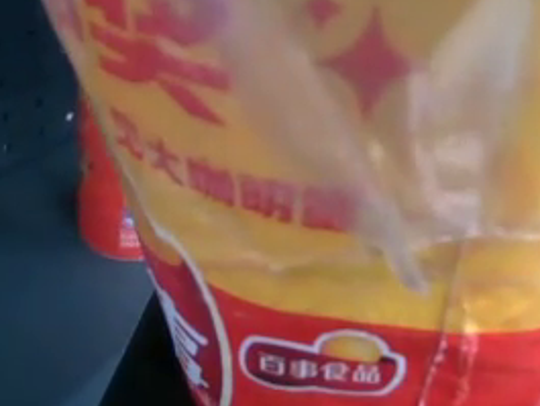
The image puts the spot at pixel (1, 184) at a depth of 422 mm.
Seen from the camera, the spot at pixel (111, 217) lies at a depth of 379 mm.
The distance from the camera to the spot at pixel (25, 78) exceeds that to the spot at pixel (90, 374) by 62 mm.
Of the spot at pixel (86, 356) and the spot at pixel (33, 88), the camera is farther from the spot at pixel (33, 88).
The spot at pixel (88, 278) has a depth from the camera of 384 mm.
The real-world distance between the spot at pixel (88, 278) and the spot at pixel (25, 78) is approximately 126 mm.
